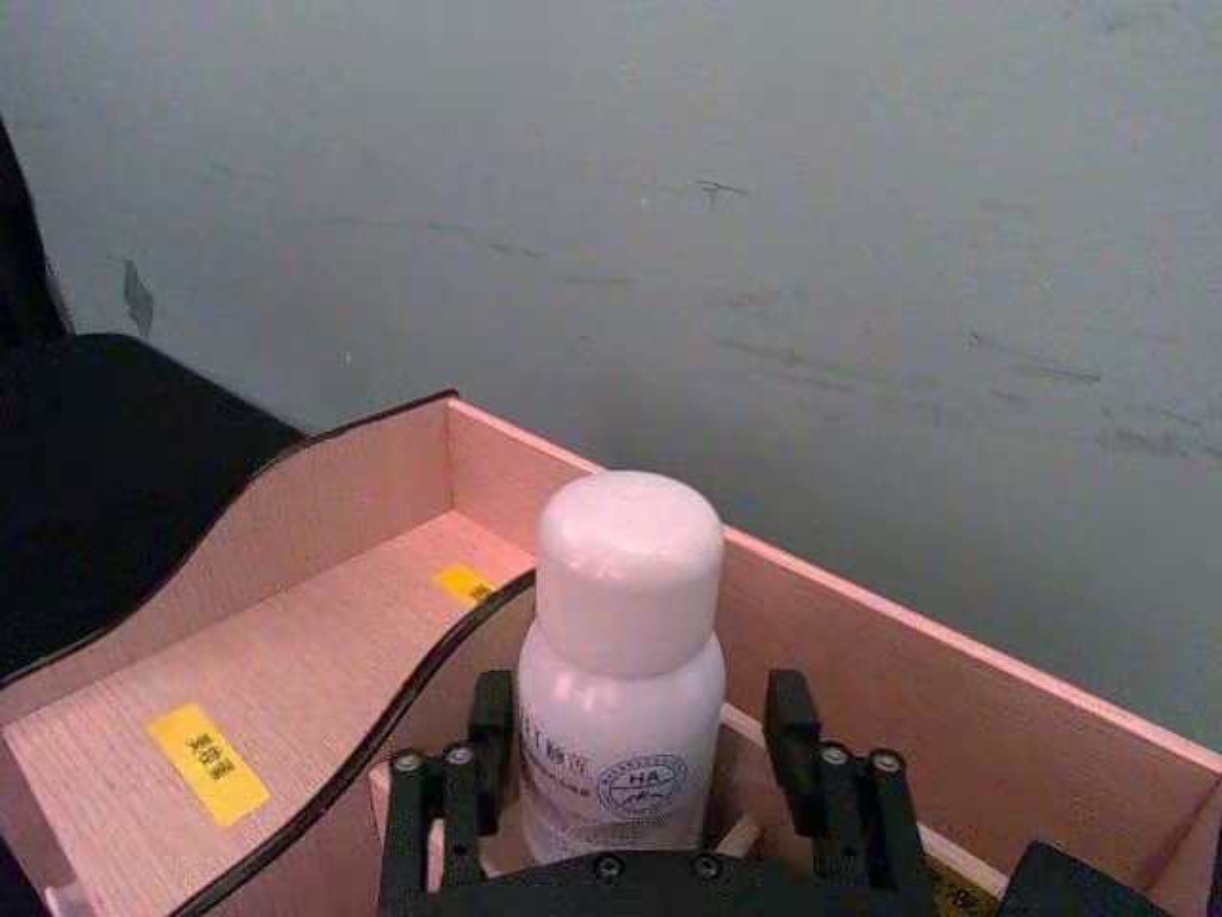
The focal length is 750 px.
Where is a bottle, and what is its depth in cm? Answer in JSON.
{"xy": [621, 667], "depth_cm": 13.8}
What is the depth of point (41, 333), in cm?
84.5
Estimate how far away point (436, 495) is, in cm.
32.6
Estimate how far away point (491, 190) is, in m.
0.37
